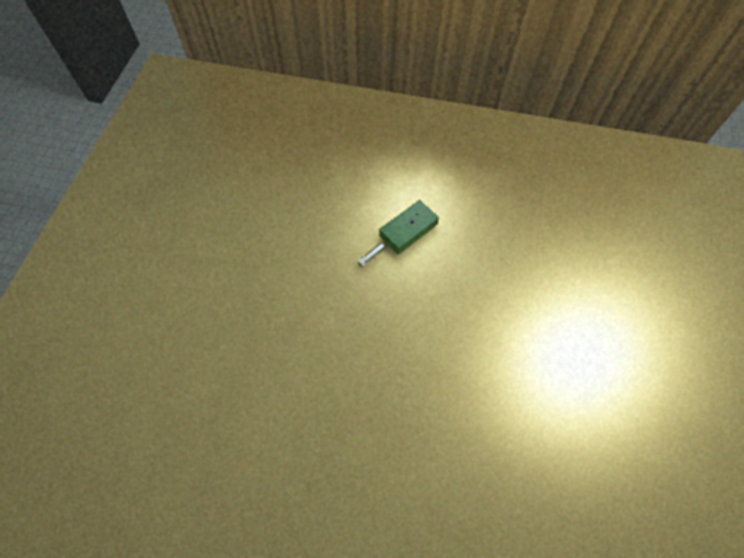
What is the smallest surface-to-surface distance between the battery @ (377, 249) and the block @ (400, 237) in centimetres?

1.1 centimeters.

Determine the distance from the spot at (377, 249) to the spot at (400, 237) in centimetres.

4.3 centimeters.

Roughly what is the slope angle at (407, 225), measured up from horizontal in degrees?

2°.

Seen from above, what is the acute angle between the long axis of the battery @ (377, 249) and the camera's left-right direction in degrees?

43°.

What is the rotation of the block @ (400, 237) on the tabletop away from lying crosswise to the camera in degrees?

41°.

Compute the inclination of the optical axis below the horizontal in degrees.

63°.

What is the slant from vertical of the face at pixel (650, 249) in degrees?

90°.

